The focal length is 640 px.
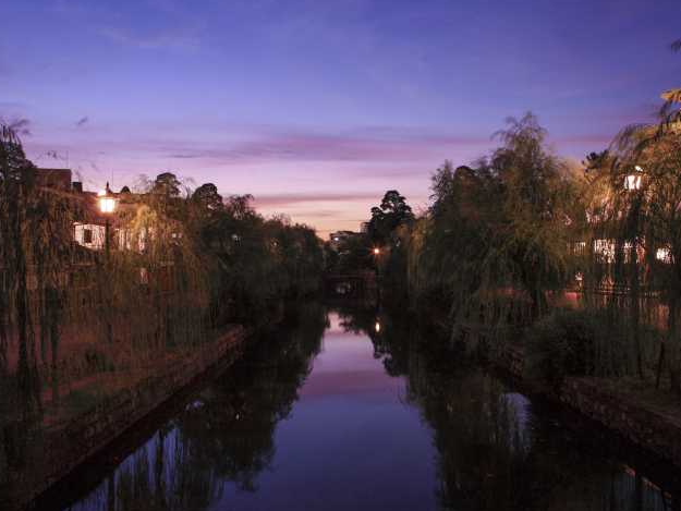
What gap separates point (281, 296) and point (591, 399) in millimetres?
27473

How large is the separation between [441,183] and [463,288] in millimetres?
7357

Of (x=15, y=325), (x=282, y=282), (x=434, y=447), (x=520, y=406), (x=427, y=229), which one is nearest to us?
(x=15, y=325)

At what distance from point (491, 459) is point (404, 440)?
168 centimetres

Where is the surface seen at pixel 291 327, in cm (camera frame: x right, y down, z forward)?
(-208, 305, 2700)

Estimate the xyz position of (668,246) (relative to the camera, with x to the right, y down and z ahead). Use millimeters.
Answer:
(4051, -108, 7871)

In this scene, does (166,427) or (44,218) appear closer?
(44,218)

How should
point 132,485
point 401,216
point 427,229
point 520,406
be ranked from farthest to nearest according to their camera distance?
1. point 401,216
2. point 427,229
3. point 520,406
4. point 132,485

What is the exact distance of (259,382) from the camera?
15.1 meters

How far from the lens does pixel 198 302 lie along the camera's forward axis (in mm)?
13959

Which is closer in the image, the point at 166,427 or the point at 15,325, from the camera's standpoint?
the point at 15,325

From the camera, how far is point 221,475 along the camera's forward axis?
28.7 feet

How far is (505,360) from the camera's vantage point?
16.2 m

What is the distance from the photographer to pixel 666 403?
8.83 metres

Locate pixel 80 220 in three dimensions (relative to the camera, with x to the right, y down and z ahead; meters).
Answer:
(-3.16, -0.42, 7.73)

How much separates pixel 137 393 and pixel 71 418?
2.73 meters

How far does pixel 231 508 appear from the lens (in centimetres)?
757

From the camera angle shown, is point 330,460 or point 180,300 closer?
point 330,460

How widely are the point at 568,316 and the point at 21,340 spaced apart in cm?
939

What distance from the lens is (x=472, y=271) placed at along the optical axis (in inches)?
589

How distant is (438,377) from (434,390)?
1.47 metres

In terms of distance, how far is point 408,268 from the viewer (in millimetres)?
31457

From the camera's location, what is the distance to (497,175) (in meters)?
16.0
